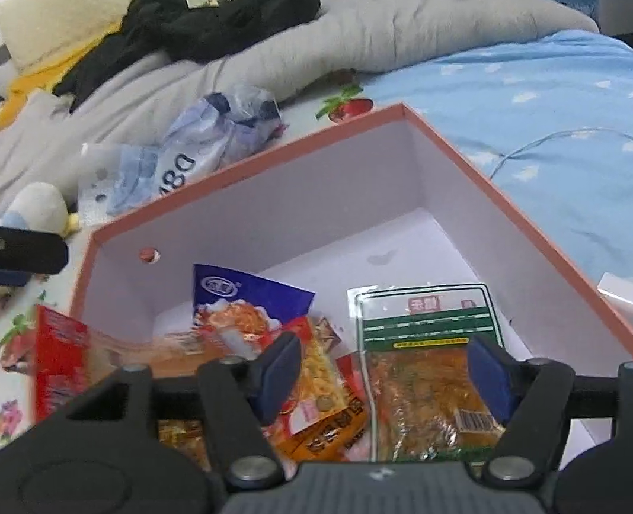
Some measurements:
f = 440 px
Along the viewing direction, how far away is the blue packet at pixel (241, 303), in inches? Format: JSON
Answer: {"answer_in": 14.5}
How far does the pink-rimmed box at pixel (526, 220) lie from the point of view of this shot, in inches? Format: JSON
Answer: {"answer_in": 8.3}
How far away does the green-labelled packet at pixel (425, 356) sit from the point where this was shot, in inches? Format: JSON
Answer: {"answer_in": 10.7}
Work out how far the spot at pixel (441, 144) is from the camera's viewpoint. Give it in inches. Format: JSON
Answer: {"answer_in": 11.7}
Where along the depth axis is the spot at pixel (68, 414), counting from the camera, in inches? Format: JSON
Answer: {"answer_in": 2.8}
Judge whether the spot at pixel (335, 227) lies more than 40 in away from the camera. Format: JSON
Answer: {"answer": false}
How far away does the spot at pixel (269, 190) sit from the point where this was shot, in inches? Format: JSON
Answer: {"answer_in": 14.9}
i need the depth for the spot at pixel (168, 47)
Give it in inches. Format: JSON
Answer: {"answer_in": 31.7}
